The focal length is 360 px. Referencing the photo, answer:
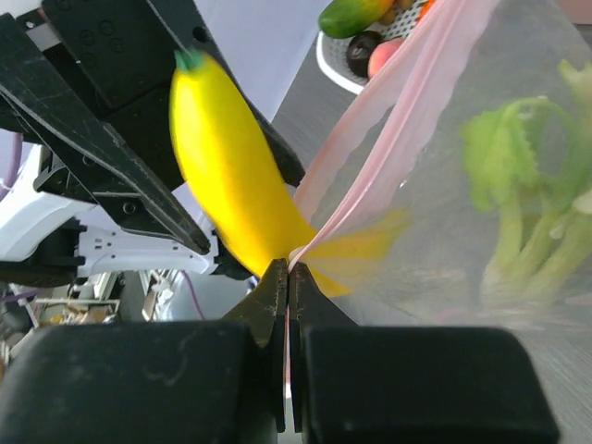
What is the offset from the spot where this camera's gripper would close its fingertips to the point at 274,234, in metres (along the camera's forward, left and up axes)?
(0.003, 0.007, 0.013)

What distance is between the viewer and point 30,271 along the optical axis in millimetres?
431

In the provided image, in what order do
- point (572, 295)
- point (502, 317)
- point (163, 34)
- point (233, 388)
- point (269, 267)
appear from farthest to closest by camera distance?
point (502, 317) > point (572, 295) > point (163, 34) > point (269, 267) > point (233, 388)

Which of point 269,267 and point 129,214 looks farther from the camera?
point 129,214

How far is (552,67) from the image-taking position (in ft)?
1.214

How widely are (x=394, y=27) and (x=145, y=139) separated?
1.633ft

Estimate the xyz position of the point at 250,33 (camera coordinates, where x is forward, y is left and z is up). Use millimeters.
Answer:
(714, 94, 373)

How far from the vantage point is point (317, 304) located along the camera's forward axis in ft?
0.303

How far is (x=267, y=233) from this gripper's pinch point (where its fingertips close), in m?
0.016

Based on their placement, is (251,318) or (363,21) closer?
(251,318)

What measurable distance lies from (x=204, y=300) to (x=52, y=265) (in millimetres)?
457

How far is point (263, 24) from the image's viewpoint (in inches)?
28.09

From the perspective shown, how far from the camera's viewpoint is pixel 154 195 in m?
0.144

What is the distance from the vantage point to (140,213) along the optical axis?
0.188 metres

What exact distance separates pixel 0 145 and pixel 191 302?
527mm

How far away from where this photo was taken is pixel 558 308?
35.9 cm

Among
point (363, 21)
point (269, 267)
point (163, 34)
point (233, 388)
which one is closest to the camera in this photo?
point (233, 388)

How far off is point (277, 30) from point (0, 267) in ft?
2.049

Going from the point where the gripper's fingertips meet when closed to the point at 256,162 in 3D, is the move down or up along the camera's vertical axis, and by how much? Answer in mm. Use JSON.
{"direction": "up", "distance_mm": 42}

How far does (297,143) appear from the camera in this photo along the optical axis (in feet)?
2.304

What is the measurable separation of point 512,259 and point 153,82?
36.2 cm

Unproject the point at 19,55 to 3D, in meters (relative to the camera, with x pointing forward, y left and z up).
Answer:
(0.142, 0.110, 0.065)

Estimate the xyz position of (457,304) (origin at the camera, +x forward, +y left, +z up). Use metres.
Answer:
(0.391, -0.174, -0.090)

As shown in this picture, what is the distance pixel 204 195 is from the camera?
0.149 meters

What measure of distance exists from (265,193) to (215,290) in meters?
0.744

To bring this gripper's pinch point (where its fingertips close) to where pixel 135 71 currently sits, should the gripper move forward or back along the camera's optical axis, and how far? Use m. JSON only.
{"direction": "forward", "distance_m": 0.027}

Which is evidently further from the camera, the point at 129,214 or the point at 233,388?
the point at 129,214
